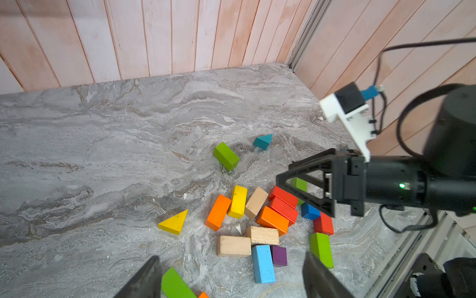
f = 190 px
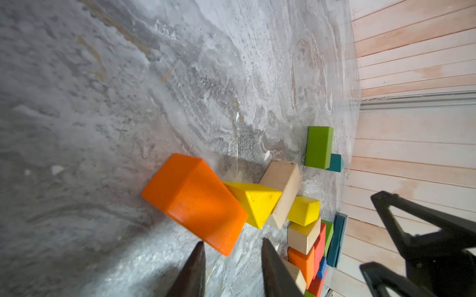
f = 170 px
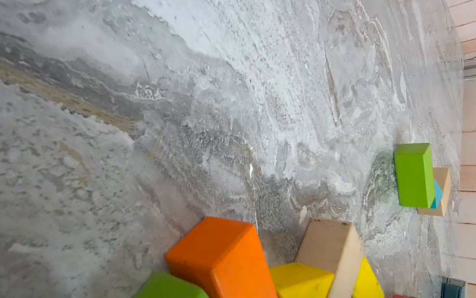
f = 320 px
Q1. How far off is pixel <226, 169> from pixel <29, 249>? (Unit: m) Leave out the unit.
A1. 0.090

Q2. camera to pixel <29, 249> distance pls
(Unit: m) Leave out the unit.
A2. 0.095

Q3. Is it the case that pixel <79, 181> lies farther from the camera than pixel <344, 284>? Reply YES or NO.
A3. NO.

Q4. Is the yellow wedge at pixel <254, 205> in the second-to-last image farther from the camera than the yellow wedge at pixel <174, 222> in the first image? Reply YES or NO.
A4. NO.

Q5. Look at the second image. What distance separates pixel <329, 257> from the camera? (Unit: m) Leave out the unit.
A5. 0.477

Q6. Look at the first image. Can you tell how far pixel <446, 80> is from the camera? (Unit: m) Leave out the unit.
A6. 0.537

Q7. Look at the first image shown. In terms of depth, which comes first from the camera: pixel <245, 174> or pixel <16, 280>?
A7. pixel <16, 280>

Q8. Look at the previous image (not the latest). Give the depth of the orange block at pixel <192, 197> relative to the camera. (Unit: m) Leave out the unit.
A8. 0.079

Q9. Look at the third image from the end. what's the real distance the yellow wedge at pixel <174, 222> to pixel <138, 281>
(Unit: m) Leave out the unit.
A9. 0.280

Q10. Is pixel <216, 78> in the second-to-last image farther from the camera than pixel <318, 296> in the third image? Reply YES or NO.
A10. NO.

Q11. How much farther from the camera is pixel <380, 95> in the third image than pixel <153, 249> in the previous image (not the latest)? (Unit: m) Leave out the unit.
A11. 0.228

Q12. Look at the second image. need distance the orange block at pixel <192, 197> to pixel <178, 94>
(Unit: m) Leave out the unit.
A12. 0.058

